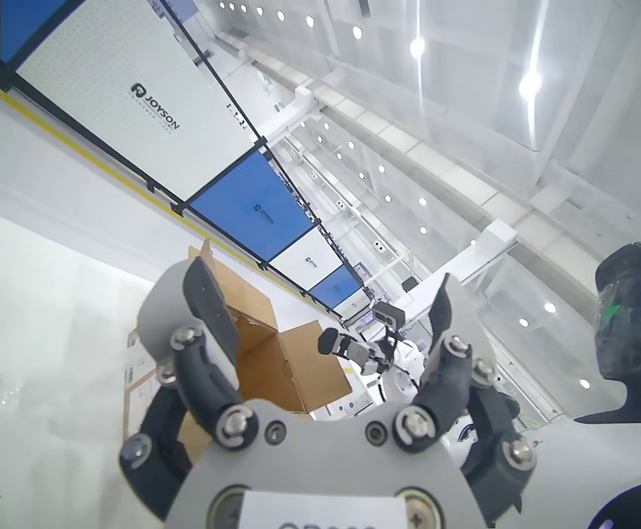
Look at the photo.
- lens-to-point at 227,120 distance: 2.2m
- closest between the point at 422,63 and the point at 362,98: the point at 422,63
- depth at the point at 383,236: 6.9m
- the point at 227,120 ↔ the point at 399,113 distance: 4.9m
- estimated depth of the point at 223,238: 3.1m
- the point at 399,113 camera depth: 5.6m
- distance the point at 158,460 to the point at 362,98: 7.5m
